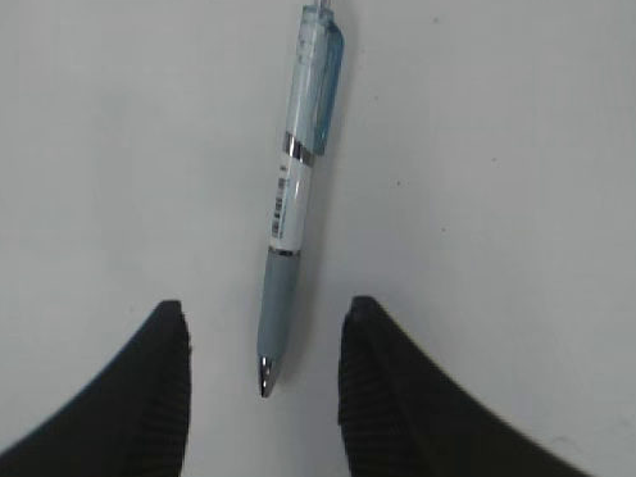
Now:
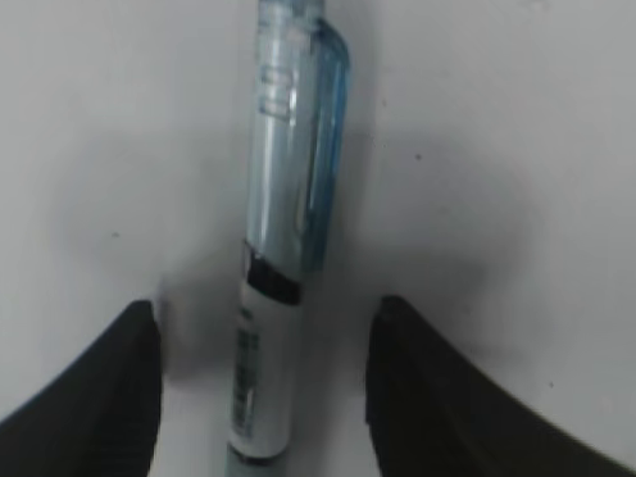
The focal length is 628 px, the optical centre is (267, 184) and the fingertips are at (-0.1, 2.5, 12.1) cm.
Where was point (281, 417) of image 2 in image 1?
[299, 228]
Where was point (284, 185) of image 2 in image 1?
[307, 98]
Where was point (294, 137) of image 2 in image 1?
[314, 75]
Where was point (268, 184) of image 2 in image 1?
[300, 97]
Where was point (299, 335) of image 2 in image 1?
[310, 185]
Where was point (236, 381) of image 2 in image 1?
[275, 207]
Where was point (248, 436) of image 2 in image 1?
[280, 238]
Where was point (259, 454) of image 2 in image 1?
[286, 248]
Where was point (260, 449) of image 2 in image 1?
[287, 245]
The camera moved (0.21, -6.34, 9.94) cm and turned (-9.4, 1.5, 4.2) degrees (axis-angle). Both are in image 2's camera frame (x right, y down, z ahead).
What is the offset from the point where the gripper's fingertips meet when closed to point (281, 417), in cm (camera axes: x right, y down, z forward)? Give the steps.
In image 1: (299, 228)
Lens distortion: small
Corrected for the turn = (299, 228) rotated by (9.4, -1.5, -4.2) degrees = (282, 123)
Parallax in y = 123 - 417 = -294 px
Pixels from centre = 123 - 184 = -61 px
Depth = (focal length * move down - pixels from centre * move ahead) / parallax = (628 * (-6.34) - (-61) * 9.94) / (-294) = (-3981.52 - (-606.34)) / (-294) = -3375.18 / (-294) = 11.5 cm
Right of the camera = (x - centre x) * depth / focal length = (281 - 267) * 11.5 / 628 = 0.3 cm
Down from the camera = (y - centre y) * depth / focal length = (417 - 184) * 11.5 / 628 = 4.3 cm
From the fingertips = (right, down, depth) - fingertips = (0.3, 4.3, 11.5) - (-0.1, 2.5, 12.1) = (0.4, 1.8, -0.6) cm
Between the fingers? maybe
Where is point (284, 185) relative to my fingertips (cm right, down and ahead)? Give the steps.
In image 1: (307, 98)
Lens distortion: small
Corrected for the turn = (307, 98) rotated by (9.4, -1.5, -4.2) degrees = (281, -12)
Parallax in y = -12 - 185 = -197 px
Pixels from centre = -12 - 184 = -196 px
Depth = (focal length * move down - pixels from centre * move ahead) / parallax = (628 * (-6.34) - (-196) * 9.94) / (-197) = (-3981.52 - (-1948.24)) / (-197) = -2033.28 / (-197) = 10.3 cm
Right of the camera = (x - centre x) * depth / focal length = (284 - 267) * 10.3 / 628 = 0.3 cm
Down from the camera = (y - centre y) * depth / focal length = (185 - 184) * 10.3 / 628 = 0.0 cm
From the fingertips = (right, down, depth) - fingertips = (0.3, 0.0, 10.3) - (-0.1, 2.5, 12.1) = (0.4, -2.5, -1.8) cm
Between the fingers? no
